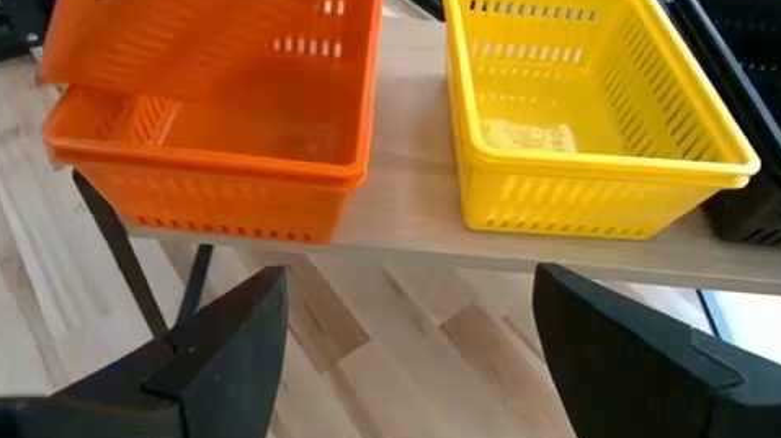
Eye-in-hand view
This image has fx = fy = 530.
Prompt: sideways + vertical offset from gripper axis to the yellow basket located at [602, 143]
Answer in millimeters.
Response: Right: 118 millimeters, then down: 20 millimeters.

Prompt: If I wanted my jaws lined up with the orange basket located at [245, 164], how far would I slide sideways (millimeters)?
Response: Left: 53 millimeters.

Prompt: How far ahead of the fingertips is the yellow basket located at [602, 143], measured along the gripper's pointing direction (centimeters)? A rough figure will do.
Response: 19 centimeters.

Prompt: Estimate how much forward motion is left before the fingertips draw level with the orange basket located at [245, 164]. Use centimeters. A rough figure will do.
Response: 8 centimeters.

